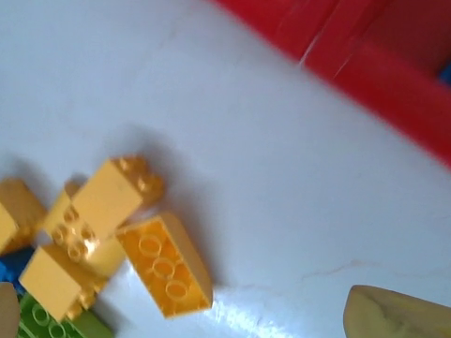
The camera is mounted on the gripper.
Measure the width of the orange-yellow brick at (160, 250) from the image.
a: 0.5 cm b: 1.8 cm c: 1.0 cm d: 3.5 cm
=> d
What is the distance between the camera and the orange-yellow brick at (160, 250)?
a: 13.0 cm b: 20.3 cm
=> b
